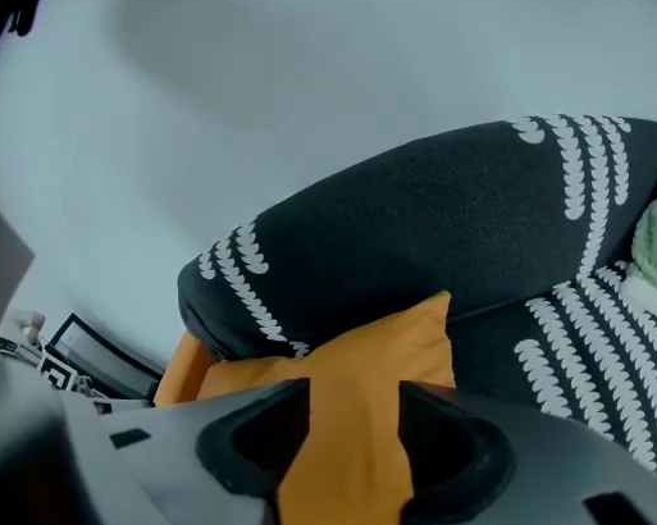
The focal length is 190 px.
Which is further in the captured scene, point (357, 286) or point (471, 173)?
point (357, 286)

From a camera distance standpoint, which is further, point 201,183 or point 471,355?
point 201,183

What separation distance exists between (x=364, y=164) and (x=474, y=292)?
0.260 metres

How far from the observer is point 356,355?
0.185 metres

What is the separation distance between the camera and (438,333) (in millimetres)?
185

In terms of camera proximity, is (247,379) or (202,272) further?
(202,272)

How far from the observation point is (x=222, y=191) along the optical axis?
32.7 centimetres

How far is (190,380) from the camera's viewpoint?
0.361 meters

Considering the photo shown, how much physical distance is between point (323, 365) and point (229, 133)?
35.8 cm

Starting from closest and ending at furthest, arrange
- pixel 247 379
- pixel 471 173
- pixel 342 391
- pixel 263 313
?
1. pixel 342 391
2. pixel 471 173
3. pixel 247 379
4. pixel 263 313

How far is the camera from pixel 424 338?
0.176 meters

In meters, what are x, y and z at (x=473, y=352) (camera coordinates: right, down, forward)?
(0.224, 0.140, 0.232)

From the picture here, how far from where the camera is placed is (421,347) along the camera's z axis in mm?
168

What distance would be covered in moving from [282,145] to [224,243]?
0.665ft

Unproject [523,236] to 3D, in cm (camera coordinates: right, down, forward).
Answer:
(27.1, -4.5, 19.4)

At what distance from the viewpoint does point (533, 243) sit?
192 mm

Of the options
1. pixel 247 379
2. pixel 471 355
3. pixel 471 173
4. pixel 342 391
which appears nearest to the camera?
pixel 342 391

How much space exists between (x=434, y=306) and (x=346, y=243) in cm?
14.5

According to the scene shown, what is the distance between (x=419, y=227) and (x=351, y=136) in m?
0.158

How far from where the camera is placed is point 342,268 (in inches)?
11.30

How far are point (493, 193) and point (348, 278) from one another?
0.771 ft

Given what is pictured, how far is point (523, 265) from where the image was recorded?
0.691 feet

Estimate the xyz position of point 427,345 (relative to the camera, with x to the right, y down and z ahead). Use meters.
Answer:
(0.100, 0.085, 0.171)
